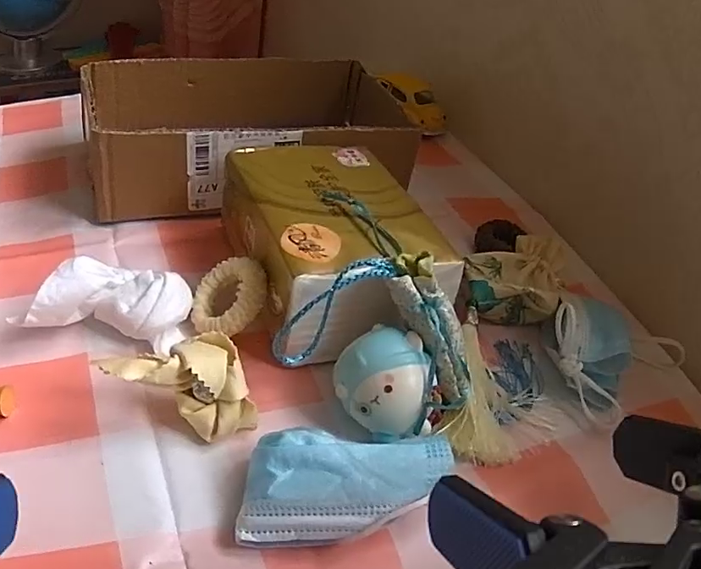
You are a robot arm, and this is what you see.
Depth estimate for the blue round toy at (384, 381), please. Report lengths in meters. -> That's 0.28 m.
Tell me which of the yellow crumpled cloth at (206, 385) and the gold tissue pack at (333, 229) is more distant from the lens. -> The farther one is the gold tissue pack.
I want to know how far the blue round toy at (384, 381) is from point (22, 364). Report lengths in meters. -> Somewhere around 0.18 m.
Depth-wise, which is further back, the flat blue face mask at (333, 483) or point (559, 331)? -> Point (559, 331) is deeper.
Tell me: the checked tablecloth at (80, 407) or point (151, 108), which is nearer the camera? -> The checked tablecloth at (80, 407) is nearer the lens.
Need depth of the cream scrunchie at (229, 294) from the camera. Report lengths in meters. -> The depth is 0.34 m.
